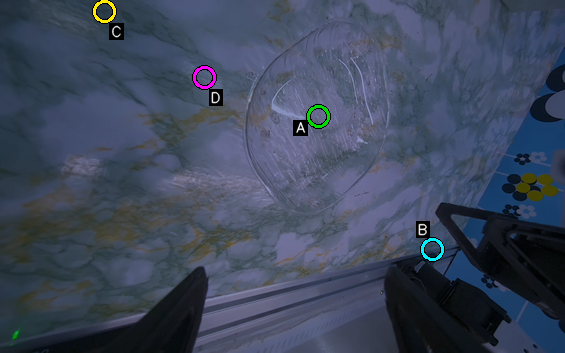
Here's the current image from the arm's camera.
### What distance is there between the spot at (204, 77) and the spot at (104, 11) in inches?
The straight-line distance between the spot at (204, 77) and the spot at (104, 11) is 1.9 in.

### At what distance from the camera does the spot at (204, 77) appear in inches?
In this image, the depth of the spot at (204, 77) is roughly 5.0 in.

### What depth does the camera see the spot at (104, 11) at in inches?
The camera sees the spot at (104, 11) at a depth of 3.8 in.

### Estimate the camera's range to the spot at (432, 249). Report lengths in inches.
The depth at the spot at (432, 249) is 20.2 in.

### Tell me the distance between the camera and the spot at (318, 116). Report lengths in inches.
The range from the camera to the spot at (318, 116) is 7.2 in.

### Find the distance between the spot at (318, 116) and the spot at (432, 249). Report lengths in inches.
distance from the spot at (318, 116) to the spot at (432, 249) is roughly 21.0 in

